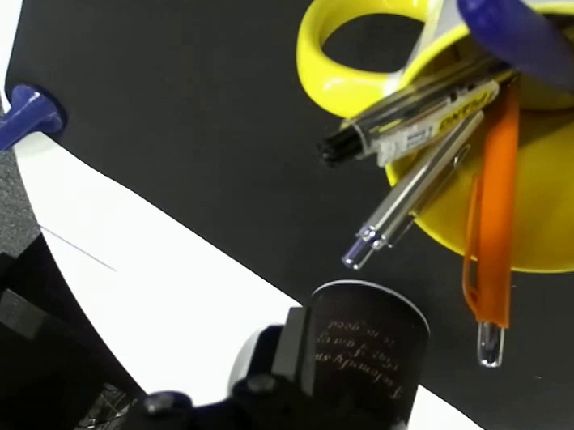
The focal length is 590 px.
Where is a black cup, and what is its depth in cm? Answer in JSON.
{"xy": [367, 337], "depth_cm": 34.2}
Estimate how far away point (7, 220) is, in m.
1.840
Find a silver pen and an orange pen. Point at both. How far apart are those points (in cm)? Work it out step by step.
Silver pen: pixel (417, 189), depth ~ 16.7 cm
Orange pen: pixel (489, 223), depth ~ 17.1 cm
Offset in the image plane ~ 2.4 cm
Depth offset = 17.1 - 16.7 = 0.4 cm
Distance = sqrt(offset in the image plane**2 + depth offset**2) = sqrt(2.4**2 + 0.4**2) = 2.4 cm
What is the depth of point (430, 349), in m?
0.403
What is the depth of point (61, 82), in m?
0.315
